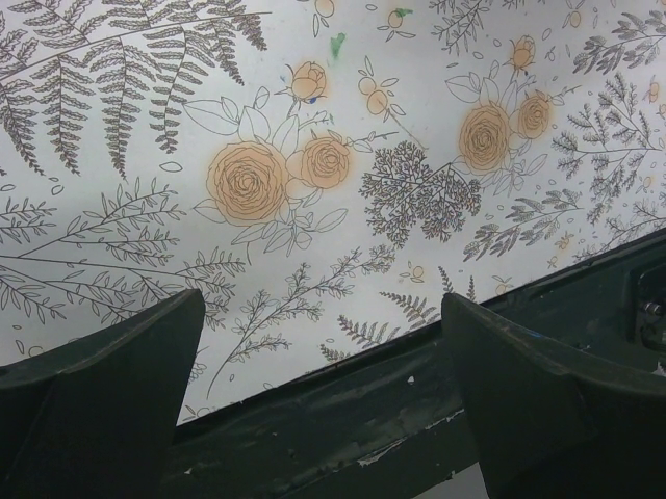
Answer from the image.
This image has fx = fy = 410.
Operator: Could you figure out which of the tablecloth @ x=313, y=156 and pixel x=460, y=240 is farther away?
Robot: pixel x=460, y=240
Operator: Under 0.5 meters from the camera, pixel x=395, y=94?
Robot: yep
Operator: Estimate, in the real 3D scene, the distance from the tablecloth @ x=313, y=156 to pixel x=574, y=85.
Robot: 0.190 meters
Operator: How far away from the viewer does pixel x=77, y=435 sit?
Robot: 0.076 meters
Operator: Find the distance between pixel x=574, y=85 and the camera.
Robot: 0.266 meters
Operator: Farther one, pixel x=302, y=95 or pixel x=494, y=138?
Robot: pixel x=494, y=138
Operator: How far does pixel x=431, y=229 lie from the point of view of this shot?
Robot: 0.247 meters
